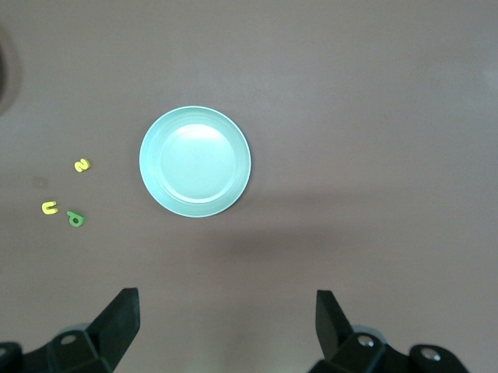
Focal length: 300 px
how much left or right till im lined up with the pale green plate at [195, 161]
8.7 cm to the left.
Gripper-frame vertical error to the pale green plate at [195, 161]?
6.3 cm up.
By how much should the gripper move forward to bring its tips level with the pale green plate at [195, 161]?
Approx. 40.3 cm.
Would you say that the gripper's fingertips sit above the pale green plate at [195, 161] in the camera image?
No.
